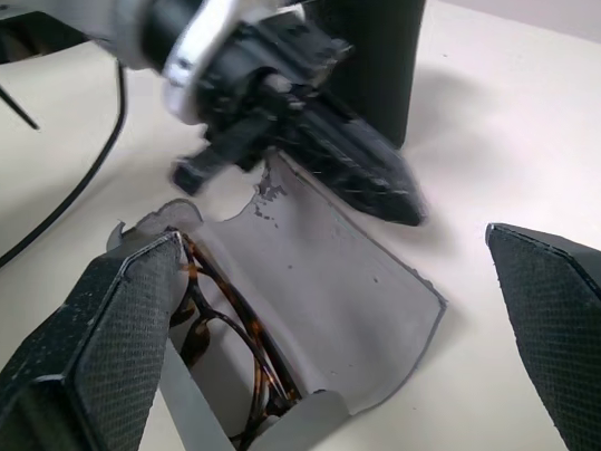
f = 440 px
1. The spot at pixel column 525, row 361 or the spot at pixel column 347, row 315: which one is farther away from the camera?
It would be the spot at pixel column 347, row 315.
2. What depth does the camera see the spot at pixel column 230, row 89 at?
168 millimeters or so.
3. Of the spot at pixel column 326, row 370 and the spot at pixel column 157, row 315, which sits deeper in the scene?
The spot at pixel column 326, row 370 is farther.
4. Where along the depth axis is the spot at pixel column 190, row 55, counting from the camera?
That's 164 millimeters.
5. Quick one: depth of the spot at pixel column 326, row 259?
245 millimeters from the camera.
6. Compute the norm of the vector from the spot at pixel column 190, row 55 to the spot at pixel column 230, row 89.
~19 millimeters
